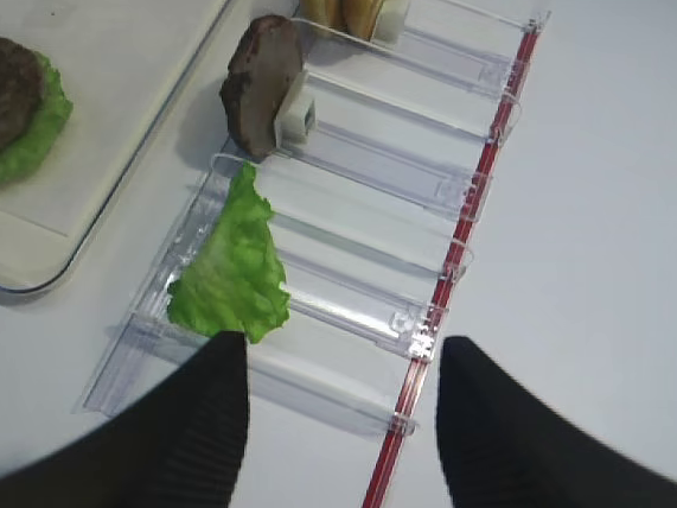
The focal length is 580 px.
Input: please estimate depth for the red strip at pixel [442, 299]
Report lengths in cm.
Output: Close to 38.9 centimetres.
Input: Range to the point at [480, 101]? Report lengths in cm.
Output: 44.5 centimetres from the camera.
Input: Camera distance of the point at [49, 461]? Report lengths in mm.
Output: Somewhere near 71 millimetres.
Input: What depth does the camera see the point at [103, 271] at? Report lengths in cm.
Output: The point at [103, 271] sits about 38.4 centimetres away.
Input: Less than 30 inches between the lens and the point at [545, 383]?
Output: Yes
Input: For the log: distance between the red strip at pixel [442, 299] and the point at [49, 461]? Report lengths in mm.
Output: 335 millimetres
